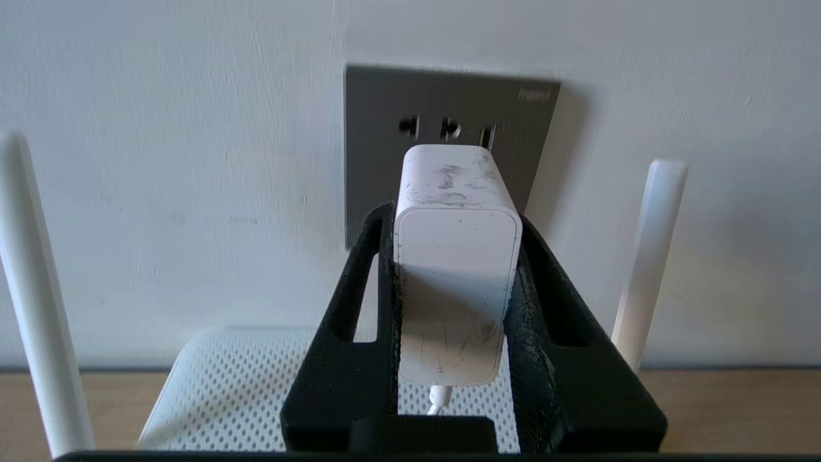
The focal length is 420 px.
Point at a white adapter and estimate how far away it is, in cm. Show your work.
Location: (457, 225)
Opposite edges: (397, 265), (516, 265)
Size in pixels = 516 - 397 = 119 px
True size ≈ 2.8 cm
Depth = focal length * true size / size in pixels = 420 * 2.8 / 119 = 9.9 cm
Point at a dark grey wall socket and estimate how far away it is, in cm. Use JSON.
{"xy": [412, 108], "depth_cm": 18.1}
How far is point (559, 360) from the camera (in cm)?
7.4
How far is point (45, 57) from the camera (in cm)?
16.8
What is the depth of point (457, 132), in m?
0.188
